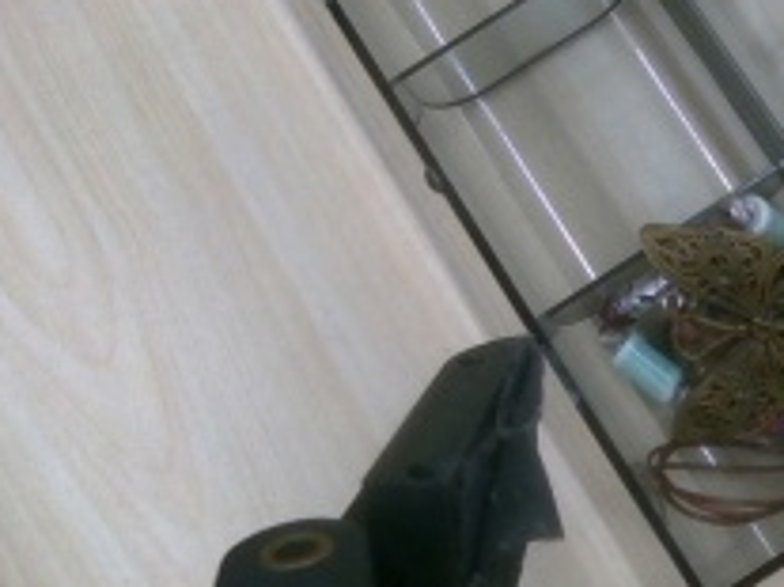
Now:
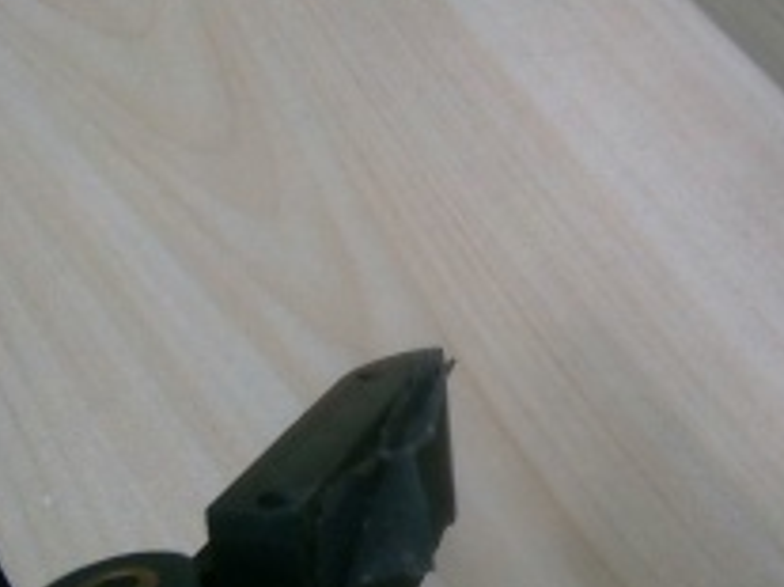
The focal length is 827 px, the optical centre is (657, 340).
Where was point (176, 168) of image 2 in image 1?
[129, 482]
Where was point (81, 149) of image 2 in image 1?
[60, 455]
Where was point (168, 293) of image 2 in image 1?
[122, 583]
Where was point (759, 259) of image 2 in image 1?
out of view
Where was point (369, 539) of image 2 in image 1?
on the gripper
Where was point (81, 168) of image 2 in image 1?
[60, 471]
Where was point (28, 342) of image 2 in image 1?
out of view
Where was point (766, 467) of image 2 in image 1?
out of view
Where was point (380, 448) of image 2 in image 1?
on the gripper
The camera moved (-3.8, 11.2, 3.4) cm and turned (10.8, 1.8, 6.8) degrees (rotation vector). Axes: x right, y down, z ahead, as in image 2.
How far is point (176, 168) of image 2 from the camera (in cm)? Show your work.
Same point in image 1: (129, 482)
Lens distortion: small
Corrected for the turn = (129, 482) rotated by (-10.8, -1.8, -6.8) degrees = (90, 725)
Shift in y = 725 − 168 = 557 px
Pixels from centre = 725 − 340 = 385 px
Depth = (focal length × move down − pixels from centre × move ahead) / shift = (827 × 11.2 − 385 × 3.4) / 557 = (9262.4 − 1309) / 557 = 7953.4 / 557 = 14.3 cm
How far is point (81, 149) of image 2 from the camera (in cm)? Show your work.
Same point in image 1: (60, 455)
Lens distortion: small
Corrected for the turn = (60, 455) rotated by (-10.8, -1.8, -6.8) degrees = (14, 704)
Shift in y = 704 − 149 = 555 px
Pixels from centre = 704 − 340 = 364 px
Depth = (focal length × move down − pixels from centre × move ahead) / shift = (827 × 11.2 − 364 × 3.4) / 555 = (9262.4 − 1237.6) / 555 = 8024.8 / 555 = 14.5 cm
